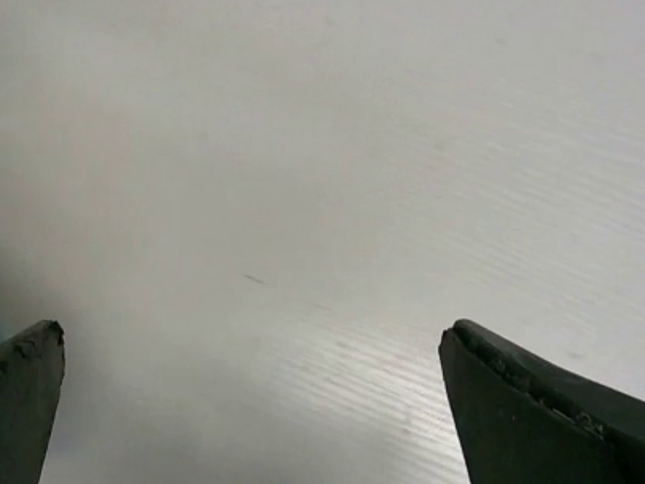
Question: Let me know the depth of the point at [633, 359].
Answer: About 28.9 cm.

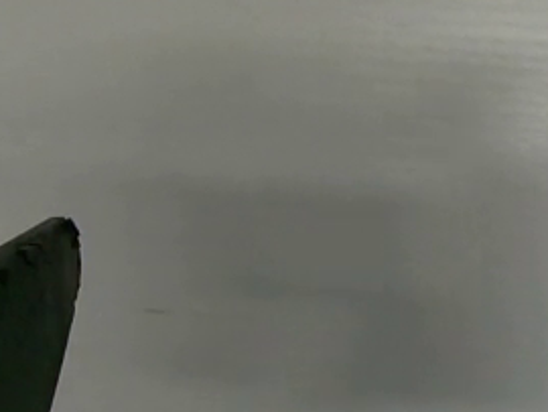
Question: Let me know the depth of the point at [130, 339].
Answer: About 28.9 cm.

